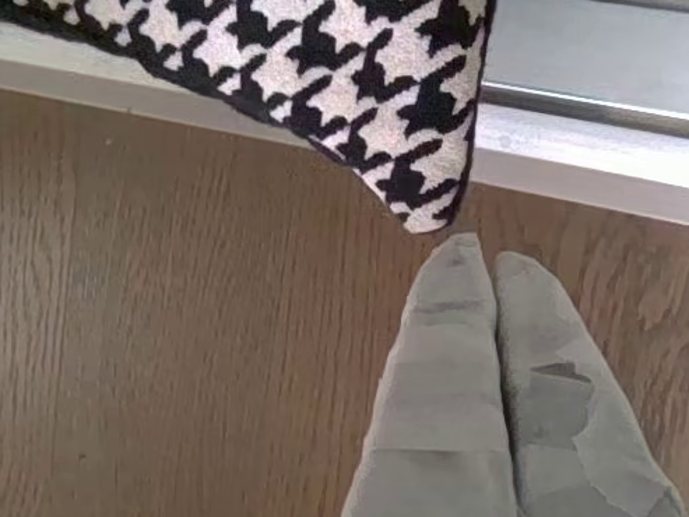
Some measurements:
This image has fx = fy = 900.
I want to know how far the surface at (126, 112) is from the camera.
46.4 cm
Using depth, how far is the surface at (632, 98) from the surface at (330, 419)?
21.7 cm
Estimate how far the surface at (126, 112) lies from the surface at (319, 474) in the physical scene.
20.4 cm
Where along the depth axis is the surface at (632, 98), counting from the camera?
29.8 cm
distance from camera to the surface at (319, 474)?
44.1 cm
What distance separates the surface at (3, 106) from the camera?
49.1 cm
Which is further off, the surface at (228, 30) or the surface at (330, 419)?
the surface at (330, 419)
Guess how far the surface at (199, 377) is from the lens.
46.2 cm
